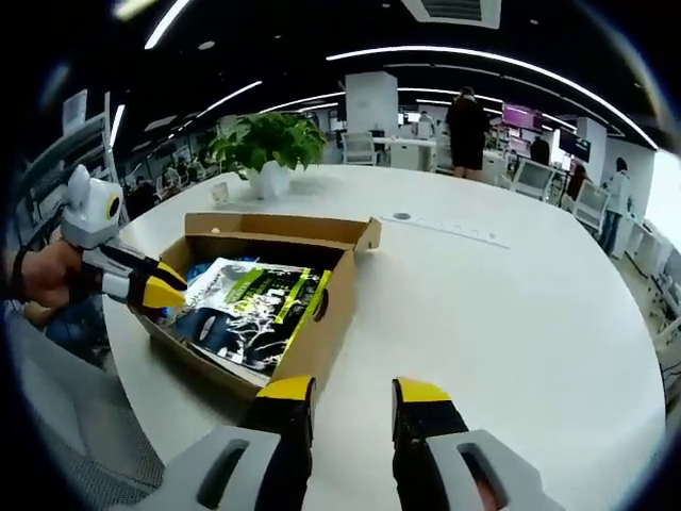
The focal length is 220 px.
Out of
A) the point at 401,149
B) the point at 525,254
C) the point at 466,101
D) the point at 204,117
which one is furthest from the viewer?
the point at 204,117

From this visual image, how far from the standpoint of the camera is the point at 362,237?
0.24 m

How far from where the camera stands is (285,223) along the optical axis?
0.41 metres

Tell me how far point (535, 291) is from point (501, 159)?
2928mm

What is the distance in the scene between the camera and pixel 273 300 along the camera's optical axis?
0.640ft

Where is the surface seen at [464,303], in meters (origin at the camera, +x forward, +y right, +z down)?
(0.273, 0.152, 0.041)

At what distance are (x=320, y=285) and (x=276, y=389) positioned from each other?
0.425 ft

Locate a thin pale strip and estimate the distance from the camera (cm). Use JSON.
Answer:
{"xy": [441, 227], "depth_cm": 45.5}

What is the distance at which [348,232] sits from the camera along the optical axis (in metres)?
0.38

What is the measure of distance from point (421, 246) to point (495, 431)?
0.32 meters

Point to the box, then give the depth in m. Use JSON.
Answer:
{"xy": [320, 341], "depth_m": 0.172}

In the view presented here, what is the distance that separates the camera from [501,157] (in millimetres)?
2317

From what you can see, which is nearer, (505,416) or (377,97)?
(505,416)

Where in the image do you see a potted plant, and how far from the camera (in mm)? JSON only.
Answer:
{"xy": [272, 144], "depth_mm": 555}

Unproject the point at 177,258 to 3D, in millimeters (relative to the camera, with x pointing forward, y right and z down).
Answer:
(285, -281, -25)

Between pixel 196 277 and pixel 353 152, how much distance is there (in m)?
3.28

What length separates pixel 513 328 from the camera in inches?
9.04

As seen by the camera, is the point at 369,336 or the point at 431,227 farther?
the point at 431,227

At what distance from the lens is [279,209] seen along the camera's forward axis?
1.943 ft

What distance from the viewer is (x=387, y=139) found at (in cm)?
291.9

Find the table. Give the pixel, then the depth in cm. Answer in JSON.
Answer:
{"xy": [480, 320], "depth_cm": 24.7}
